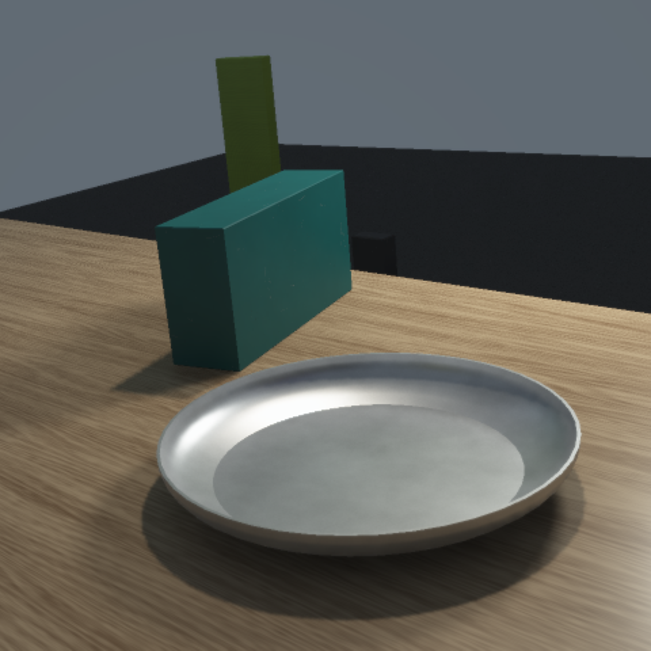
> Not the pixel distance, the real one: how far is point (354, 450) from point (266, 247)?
roughly 22 cm
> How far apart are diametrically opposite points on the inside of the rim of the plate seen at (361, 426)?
roughly 22 cm
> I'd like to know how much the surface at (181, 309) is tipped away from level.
roughly 90°
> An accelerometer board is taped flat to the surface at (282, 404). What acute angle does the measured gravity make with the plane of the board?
roughly 64°
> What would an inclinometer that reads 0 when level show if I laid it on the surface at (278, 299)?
roughly 90°
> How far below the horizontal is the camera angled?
roughly 19°
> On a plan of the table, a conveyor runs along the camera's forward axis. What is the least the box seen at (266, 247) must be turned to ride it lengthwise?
roughly 27°
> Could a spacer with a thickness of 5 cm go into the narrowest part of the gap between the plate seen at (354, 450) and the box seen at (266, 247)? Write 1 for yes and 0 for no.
1
